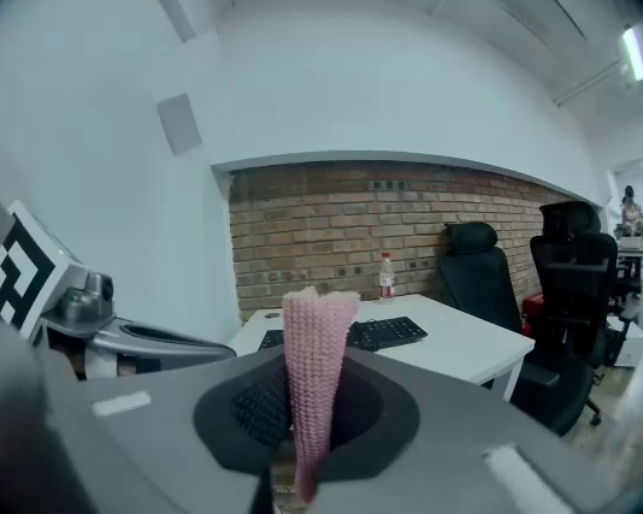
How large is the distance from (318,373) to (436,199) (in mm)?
1084

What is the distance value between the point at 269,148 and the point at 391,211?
24.95 inches

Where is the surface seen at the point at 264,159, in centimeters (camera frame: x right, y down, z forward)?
(-23.9, -41.4, 69.4)

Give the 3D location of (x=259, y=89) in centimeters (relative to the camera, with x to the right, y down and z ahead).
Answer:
(-27.8, -77.3, 63.2)

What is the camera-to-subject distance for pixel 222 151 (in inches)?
25.19

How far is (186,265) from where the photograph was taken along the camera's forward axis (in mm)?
567

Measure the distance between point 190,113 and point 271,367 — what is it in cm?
87.2

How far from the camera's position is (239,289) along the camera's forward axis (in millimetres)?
817

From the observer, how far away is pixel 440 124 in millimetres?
720

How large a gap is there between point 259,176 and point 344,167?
0.420 m

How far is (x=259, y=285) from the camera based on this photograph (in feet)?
2.701

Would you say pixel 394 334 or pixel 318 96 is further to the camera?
pixel 318 96

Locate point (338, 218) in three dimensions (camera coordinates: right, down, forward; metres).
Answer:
(0.083, -0.182, 0.843)

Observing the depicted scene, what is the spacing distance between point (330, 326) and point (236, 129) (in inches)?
34.88

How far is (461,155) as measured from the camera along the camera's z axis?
28.85 inches

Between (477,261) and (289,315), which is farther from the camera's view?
(477,261)

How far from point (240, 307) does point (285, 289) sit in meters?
0.247

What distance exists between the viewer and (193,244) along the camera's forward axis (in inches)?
23.31

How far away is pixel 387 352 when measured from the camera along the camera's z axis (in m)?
0.401

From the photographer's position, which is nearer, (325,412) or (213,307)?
(325,412)

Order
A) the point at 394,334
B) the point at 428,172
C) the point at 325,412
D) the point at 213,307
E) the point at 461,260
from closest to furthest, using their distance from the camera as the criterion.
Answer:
1. the point at 325,412
2. the point at 394,334
3. the point at 213,307
4. the point at 461,260
5. the point at 428,172

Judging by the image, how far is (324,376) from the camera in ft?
0.227

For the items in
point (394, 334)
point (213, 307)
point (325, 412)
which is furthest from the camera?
point (213, 307)
